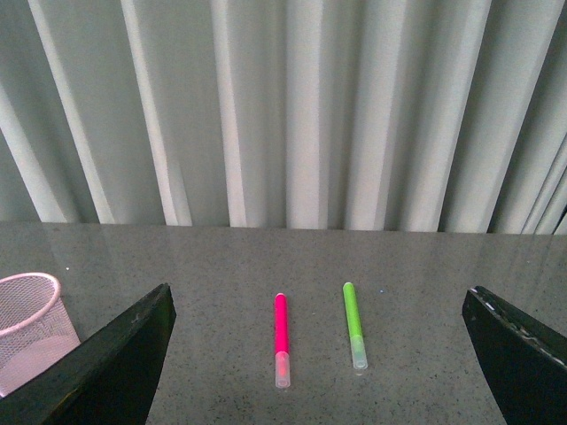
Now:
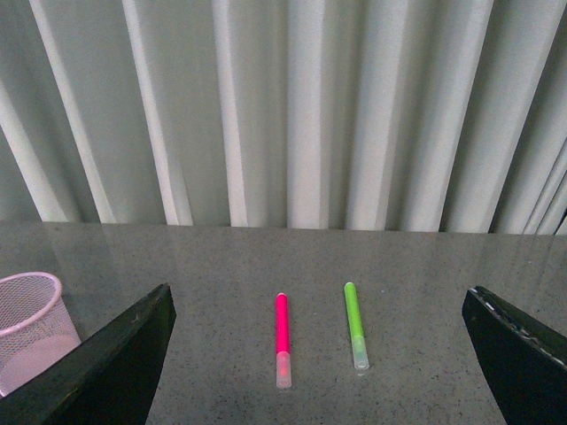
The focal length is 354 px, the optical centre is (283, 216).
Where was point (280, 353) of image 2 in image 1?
[279, 353]
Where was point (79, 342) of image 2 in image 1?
[78, 342]
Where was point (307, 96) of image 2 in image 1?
[306, 97]
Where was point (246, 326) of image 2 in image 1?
[245, 326]
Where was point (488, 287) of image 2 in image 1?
[487, 287]
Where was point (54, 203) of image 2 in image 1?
[53, 203]
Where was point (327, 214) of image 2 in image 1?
[326, 215]
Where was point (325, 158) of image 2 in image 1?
[324, 159]
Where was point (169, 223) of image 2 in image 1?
[168, 224]
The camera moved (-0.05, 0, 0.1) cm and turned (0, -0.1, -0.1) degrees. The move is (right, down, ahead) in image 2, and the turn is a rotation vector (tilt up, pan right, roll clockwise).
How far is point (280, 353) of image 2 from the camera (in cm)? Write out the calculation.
In image 1: (279, 353)
Lens distortion: small
With the camera's turn undone = (279, 353) rotated by (0, 0.1, 0.1) degrees = (279, 353)
Disparity in x = 279 - 280 = -1 px, too small to triangulate
Depth: about 39.3 cm
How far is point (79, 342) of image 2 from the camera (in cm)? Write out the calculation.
In image 1: (78, 342)
Lens distortion: small
With the camera's turn undone = (78, 342) rotated by (0, 0.1, 0.1) degrees = (79, 342)
Disparity in x = 79 - 79 = 0 px, too small to triangulate
Depth: about 39.9 cm
